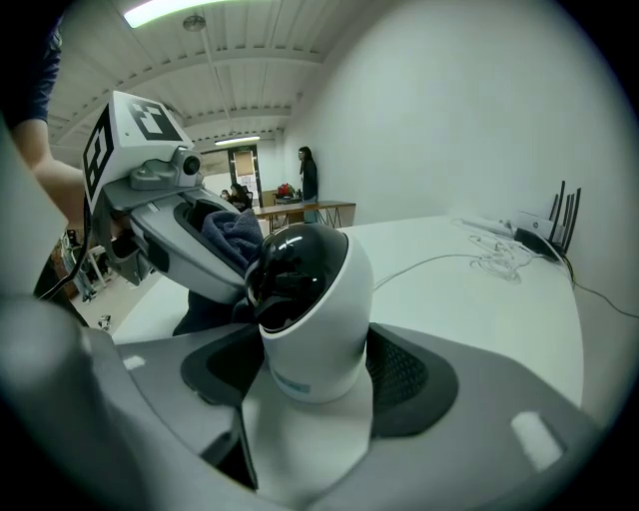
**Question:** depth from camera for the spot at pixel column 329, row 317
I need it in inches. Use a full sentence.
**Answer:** The camera is separated from the spot at pixel column 329, row 317 by 2.2 in.

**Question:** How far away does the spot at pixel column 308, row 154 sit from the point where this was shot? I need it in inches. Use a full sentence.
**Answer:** Along the camera's viewing axis, the spot at pixel column 308, row 154 is 84.2 in out.

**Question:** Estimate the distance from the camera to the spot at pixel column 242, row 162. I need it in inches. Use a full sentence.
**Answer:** The camera is separated from the spot at pixel column 242, row 162 by 149.5 in.

